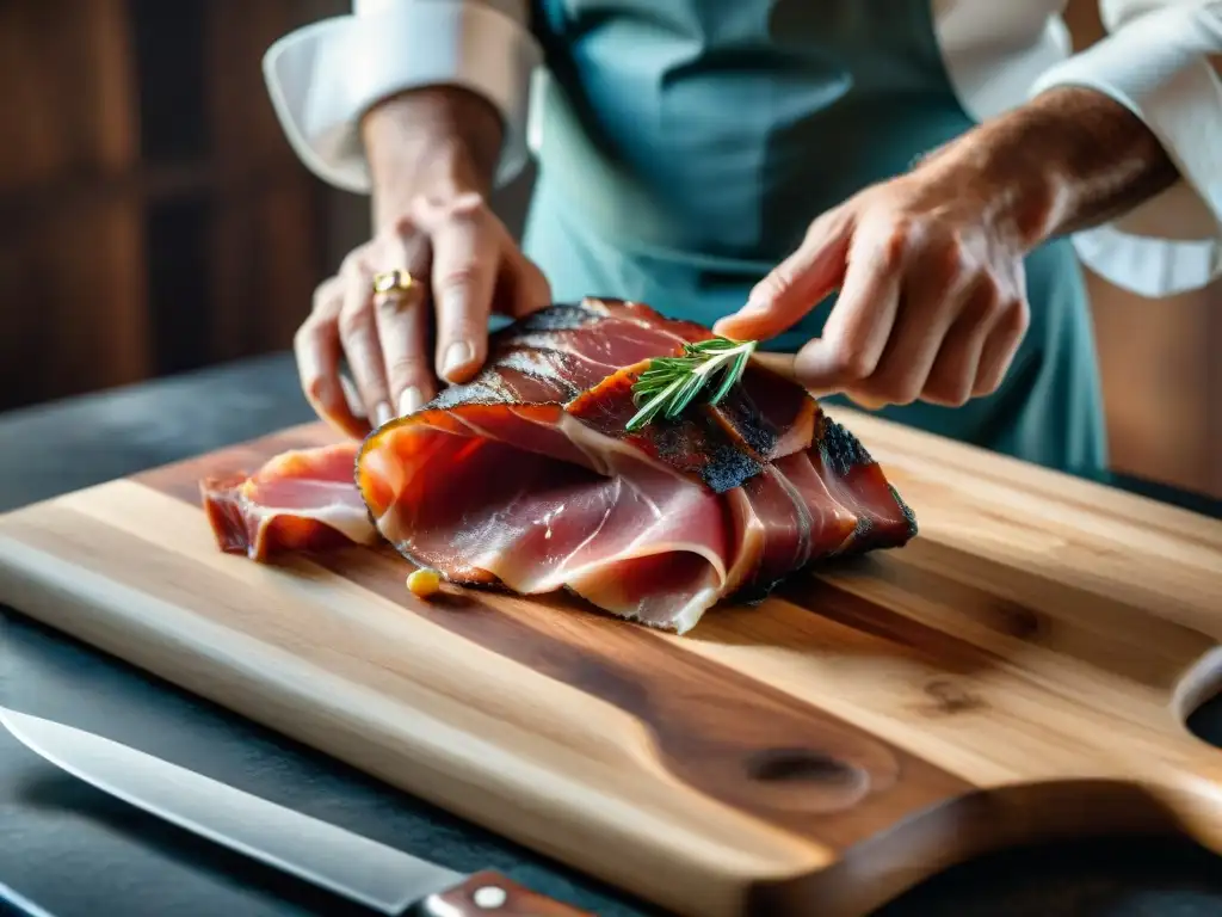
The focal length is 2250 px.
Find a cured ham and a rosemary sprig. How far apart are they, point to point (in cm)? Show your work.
Cured ham: pixel (587, 480), depth ~ 114.4 cm
Rosemary sprig: pixel (689, 377), depth ~ 109.8 cm
Gap in the image plane ~ 7.1 cm
Depth gap = 114.4 - 109.8 = 4.6 cm
Total distance = sqrt(gap in the image plane**2 + depth gap**2) = sqrt(7.1**2 + 4.6**2) = 8.5 cm
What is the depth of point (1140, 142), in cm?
129.1
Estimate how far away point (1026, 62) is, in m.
1.417
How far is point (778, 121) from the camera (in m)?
1.384
